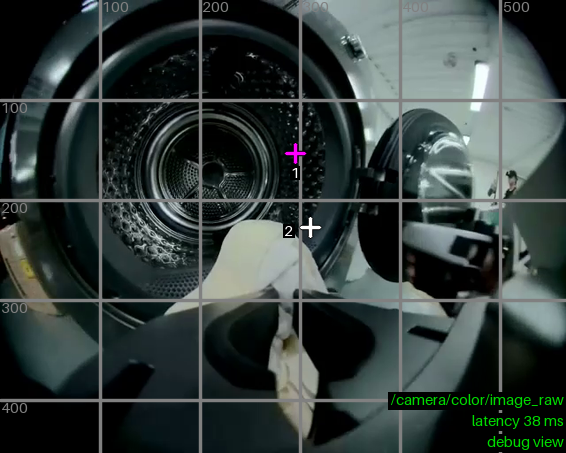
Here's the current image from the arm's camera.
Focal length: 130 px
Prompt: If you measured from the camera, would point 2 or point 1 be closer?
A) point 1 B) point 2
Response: B

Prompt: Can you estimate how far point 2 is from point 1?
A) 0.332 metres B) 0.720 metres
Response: A

